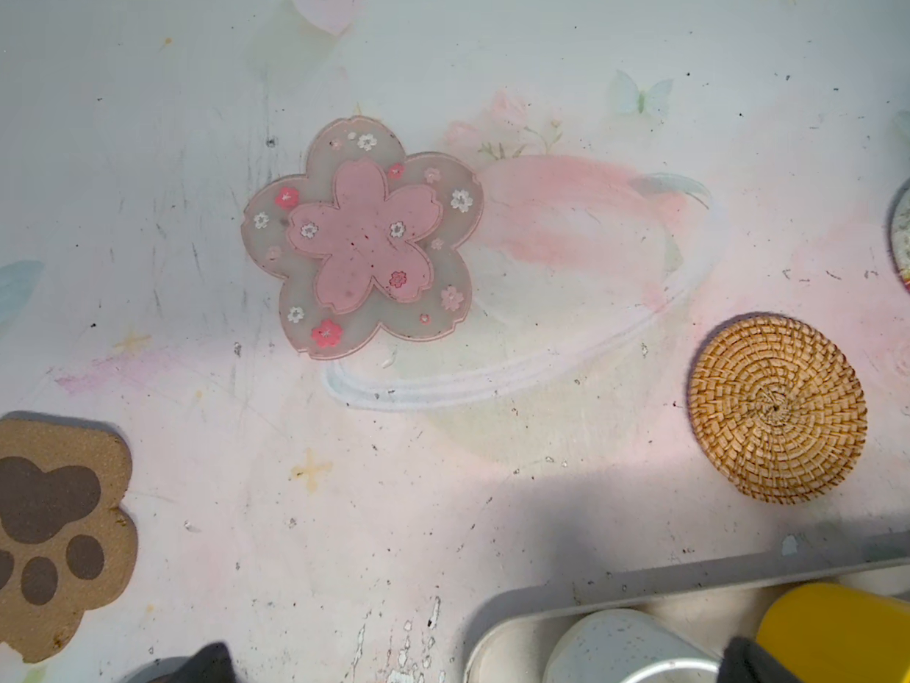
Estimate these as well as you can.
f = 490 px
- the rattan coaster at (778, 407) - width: 11 cm
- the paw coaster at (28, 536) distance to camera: 28 cm
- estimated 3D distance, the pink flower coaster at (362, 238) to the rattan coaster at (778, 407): 28 cm
